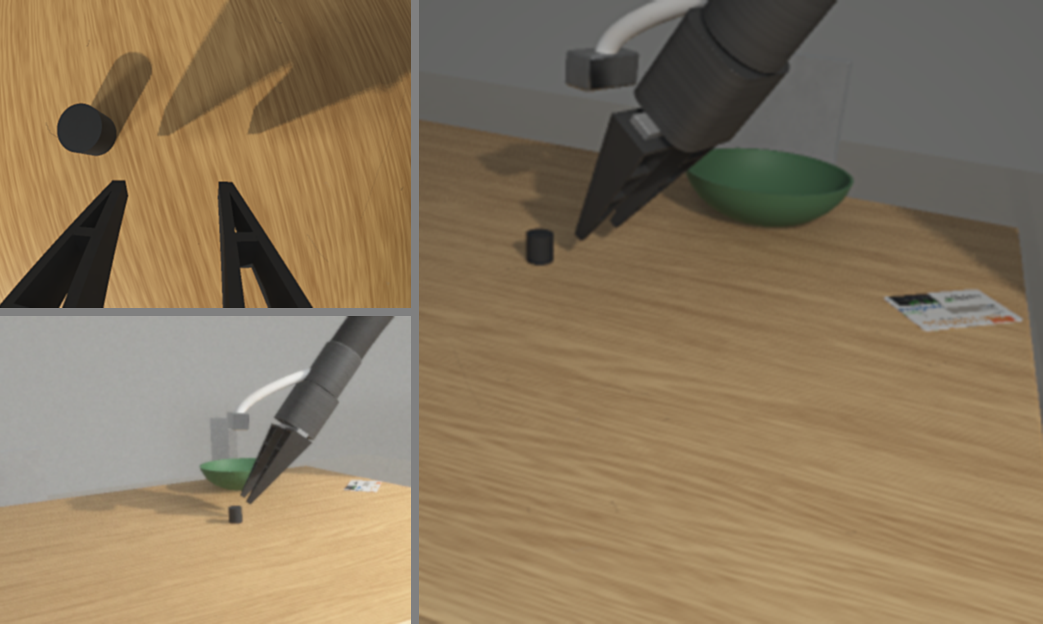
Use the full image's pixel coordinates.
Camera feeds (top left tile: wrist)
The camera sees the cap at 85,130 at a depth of 10 centimetres.
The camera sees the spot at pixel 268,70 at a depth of 13 centimetres.
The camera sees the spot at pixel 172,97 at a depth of 12 centimetres.
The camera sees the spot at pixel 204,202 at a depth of 12 centimetres.
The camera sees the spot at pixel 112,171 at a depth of 12 centimetres.
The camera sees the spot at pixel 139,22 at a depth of 13 centimetres.
